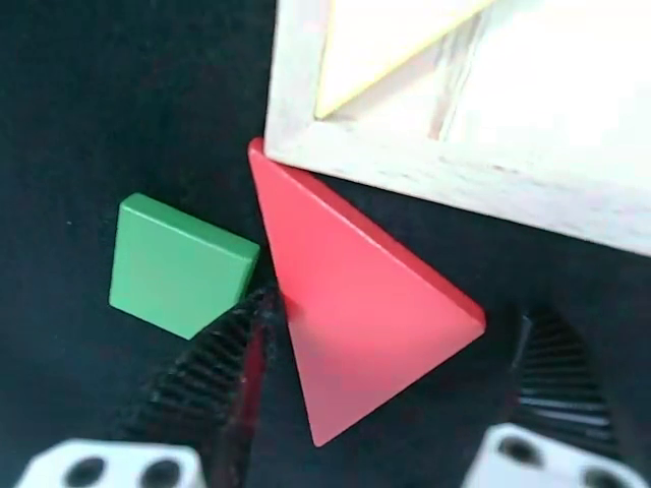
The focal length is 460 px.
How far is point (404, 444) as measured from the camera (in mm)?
149

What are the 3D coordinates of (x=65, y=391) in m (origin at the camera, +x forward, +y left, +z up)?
(0.172, 0.094, -0.057)

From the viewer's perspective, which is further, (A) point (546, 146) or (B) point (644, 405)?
(B) point (644, 405)

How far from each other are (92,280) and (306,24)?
10.0 cm

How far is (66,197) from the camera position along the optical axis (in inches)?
5.10

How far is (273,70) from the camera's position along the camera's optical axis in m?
0.098

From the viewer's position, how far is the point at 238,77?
10.4cm

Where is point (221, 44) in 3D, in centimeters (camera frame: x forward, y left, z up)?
(10.1, 2.1, 4.2)

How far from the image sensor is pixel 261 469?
0.170 m

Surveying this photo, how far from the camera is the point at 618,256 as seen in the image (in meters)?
0.106

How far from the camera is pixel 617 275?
0.108m

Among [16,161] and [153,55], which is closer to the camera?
[153,55]

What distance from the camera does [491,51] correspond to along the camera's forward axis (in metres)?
0.090

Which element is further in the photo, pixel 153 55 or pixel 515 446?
pixel 153 55

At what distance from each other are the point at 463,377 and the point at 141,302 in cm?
9.4

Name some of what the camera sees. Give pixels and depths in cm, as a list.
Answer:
- green square (181, 266): 12.4 cm
- large red triangle (356, 306): 11.9 cm

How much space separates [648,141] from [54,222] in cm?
14.9

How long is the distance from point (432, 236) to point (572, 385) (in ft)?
0.140
